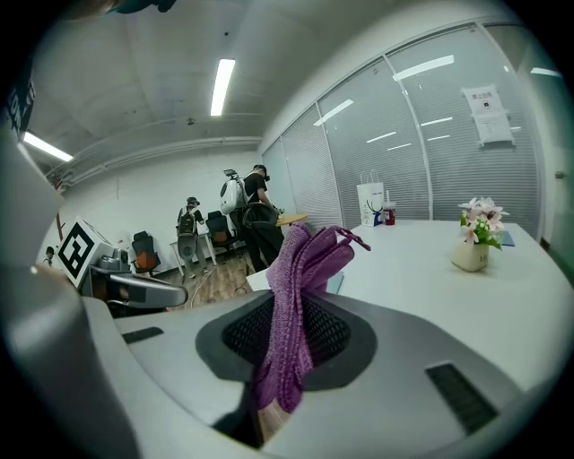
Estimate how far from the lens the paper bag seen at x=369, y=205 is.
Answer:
It's about 808 millimeters away.
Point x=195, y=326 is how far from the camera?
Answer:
It's about 44 millimeters away.
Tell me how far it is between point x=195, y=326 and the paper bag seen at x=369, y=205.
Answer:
About 969 millimeters, straight-line.
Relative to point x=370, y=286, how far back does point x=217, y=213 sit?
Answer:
Just about 2946 millimeters.
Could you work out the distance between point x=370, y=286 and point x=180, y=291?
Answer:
Straight line: 416 millimeters.
